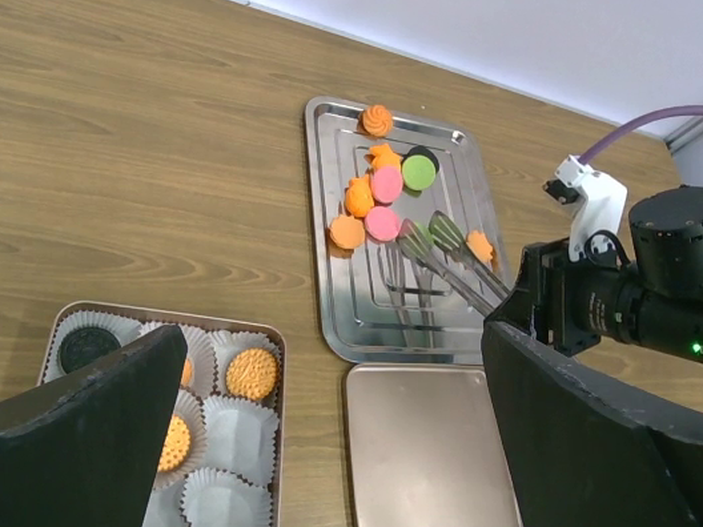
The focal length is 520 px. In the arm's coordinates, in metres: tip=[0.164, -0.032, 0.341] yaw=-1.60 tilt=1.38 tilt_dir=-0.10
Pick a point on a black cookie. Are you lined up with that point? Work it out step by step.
Black cookie: pixel (85, 344)
Where the gripper would land if it went straight down: (197, 469)
Error right in the picture ≈ -0.098 m
Error up in the picture ≈ 0.090 m
Picture right, in the arm's axes = (cos(yaw), sin(yaw)) = (cos(-1.60), sin(-1.60)) = (-0.029, -1.000)
Picture up, in the arm's axes = (-sin(yaw), cos(yaw)) = (1.000, -0.029)
Move = error right × picture right + error up × picture up = -0.098 × (-0.029, -1.000) + 0.090 × (1.000, -0.029) = (0.093, 0.095) m
Target = tip + move = (0.164, -0.032) + (0.093, 0.095) = (0.257, 0.063) m
Distance to move = √(0.093² + 0.095²) = 0.133 m
Lined up (within 0.02 m)? 0.133 ≥ 0.02, so no
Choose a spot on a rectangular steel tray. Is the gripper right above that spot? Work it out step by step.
Rectangular steel tray: pixel (361, 326)
Where the gripper would land if it went straight down: (197, 469)
Error right in the picture ≈ 0.152 m
Error up in the picture ≈ 0.148 m
Picture right, in the arm's axes = (cos(yaw), sin(yaw)) = (cos(-1.60), sin(-1.60)) = (-0.029, -1.000)
Picture up, in the arm's axes = (-sin(yaw), cos(yaw)) = (1.000, -0.029)
Move = error right × picture right + error up × picture up = 0.152 × (-0.029, -1.000) + 0.148 × (1.000, -0.029) = (0.144, -0.156) m
Target = tip + move = (0.164, -0.032) + (0.144, -0.156) = (0.308, -0.188) m
Distance to move = √(0.144² + (-0.156)²) = 0.212 m
Lined up (within 0.02 m)? 0.212 ≥ 0.02, so no
